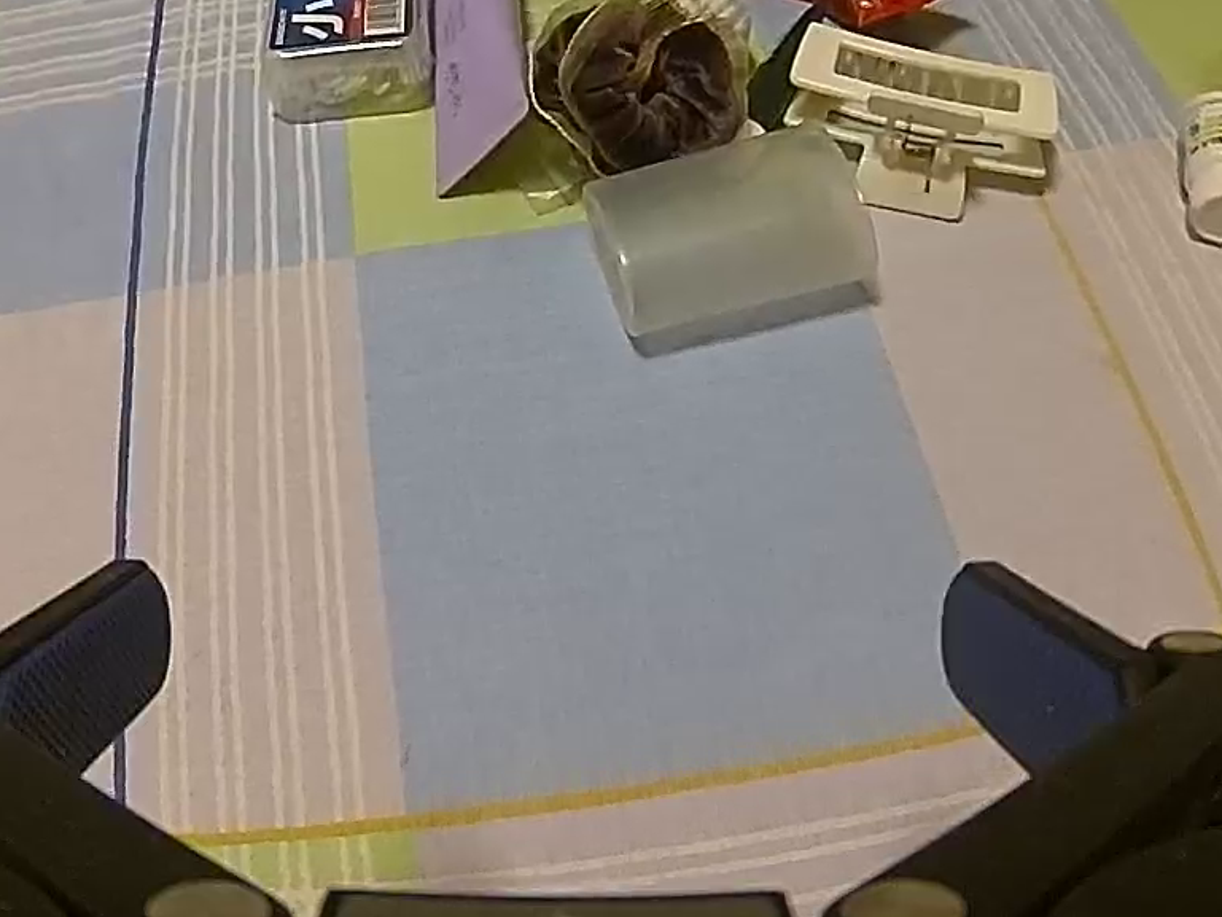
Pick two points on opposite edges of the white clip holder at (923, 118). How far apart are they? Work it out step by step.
Real size ≈ 8.8 cm
Opposite edges: (791, 103), (1056, 161)
Size in the image = √((1056 - 791)² + (161 - 103)²) = 271 px
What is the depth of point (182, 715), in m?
0.278
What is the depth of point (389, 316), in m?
0.349
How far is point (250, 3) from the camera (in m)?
0.442
